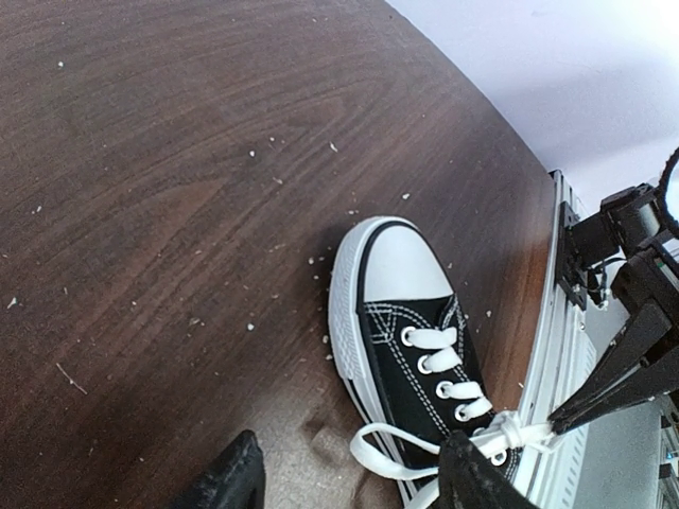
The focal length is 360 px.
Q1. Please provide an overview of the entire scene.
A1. A black canvas sneaker with a white toe cap and white laces rests on a dark wood-grain tabletop scattered with small pale specks. A black robotic gripper at the right holds part of the lace, while dark finger tips appear along the bottom edge. A pale, plain area is visible beyond the table.

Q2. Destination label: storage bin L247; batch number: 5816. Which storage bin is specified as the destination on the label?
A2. Storage bin L247.

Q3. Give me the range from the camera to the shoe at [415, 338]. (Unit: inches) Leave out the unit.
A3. 6.6

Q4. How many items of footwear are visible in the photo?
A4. There is one item of footwear visible.

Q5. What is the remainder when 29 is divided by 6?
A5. The remainder is 5.

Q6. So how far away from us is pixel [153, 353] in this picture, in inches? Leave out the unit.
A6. 5.4

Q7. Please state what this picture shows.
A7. The picture shows a robotic gripper holding the white lace of a black and white sneaker on a dark wooden table.

